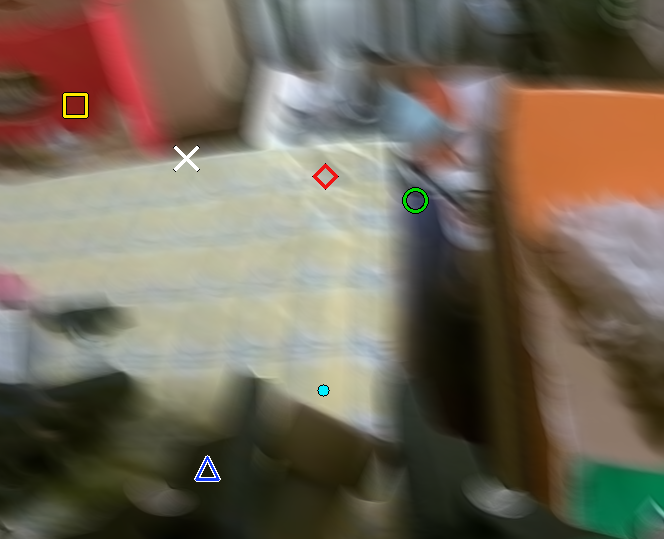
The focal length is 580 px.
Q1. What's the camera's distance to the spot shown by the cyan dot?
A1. 24.8 centimetres

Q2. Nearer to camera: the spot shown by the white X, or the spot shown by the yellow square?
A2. The spot shown by the white X

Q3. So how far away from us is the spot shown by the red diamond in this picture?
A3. 36.5 centimetres

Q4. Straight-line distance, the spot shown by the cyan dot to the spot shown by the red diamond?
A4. 16.3 centimetres

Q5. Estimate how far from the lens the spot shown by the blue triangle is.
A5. 9.0 centimetres

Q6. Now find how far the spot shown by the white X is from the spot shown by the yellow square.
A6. 37.5 centimetres

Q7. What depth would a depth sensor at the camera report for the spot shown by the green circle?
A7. 35.0 centimetres

